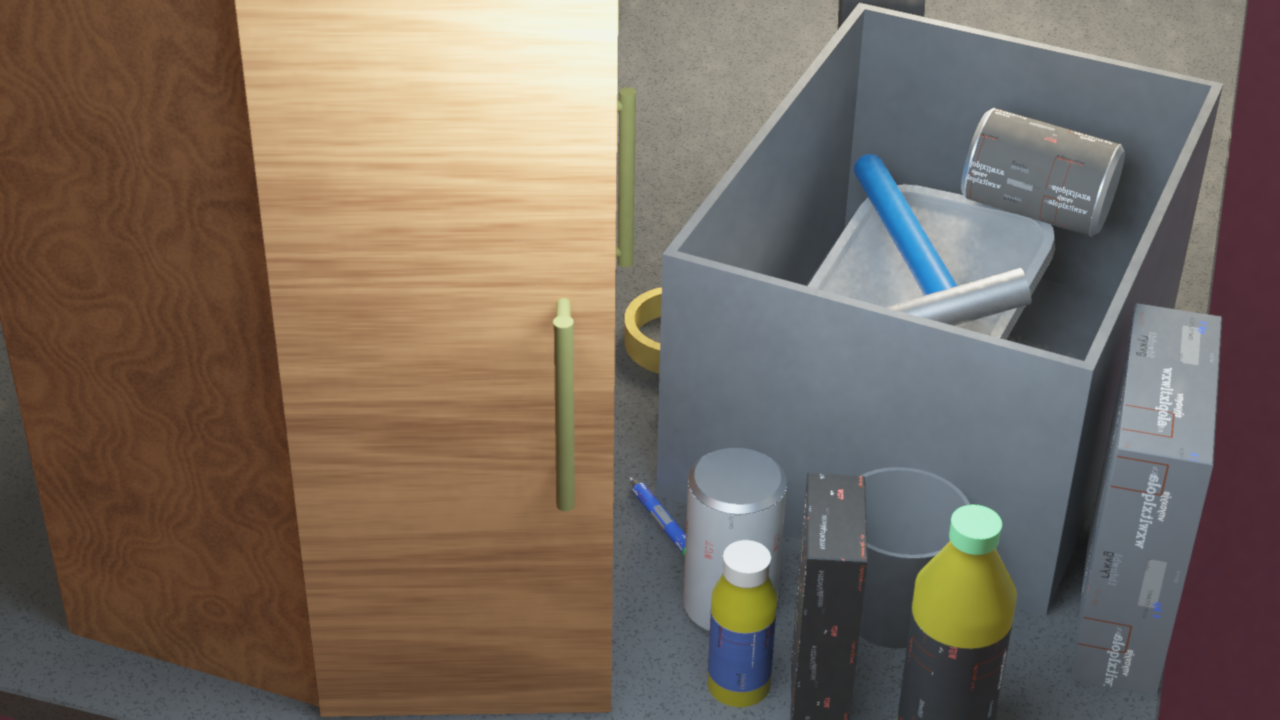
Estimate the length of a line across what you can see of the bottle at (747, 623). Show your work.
Real size: about 4.2 cm
Endpoints: (710, 622), (774, 625)
Apparent size = sqrt((774 - 710)^2 + (625 - 622)^2) = 64 px
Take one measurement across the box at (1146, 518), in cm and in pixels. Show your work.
Real size: about 25.6 cm
Endpoints: (1113, 686), (1188, 312)
Apparent size = sqrt((1188 - 1113)^2 + (686 - 312)^2) = 381 px
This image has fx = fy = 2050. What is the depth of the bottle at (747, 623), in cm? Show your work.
Depth = focal length * real size / apparent size = 2050 * 4.2 / 64 = 134.5 cm
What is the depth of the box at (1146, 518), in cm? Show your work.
Depth = focal length * real size / apparent size = 2050 * 25.6 / 381 = 137.7 cm
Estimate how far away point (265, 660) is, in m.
1.354
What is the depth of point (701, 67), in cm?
203.9
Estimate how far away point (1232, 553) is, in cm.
265.8
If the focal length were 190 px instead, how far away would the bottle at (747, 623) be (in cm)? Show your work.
Depth = focal length * real size / apparent size = 190 * 4.2 / 64 = 12.5 cm
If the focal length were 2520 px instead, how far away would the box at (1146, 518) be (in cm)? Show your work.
Depth = focal length * real size / apparent size = 2520 * 25.6 / 381 = 169.3 cm
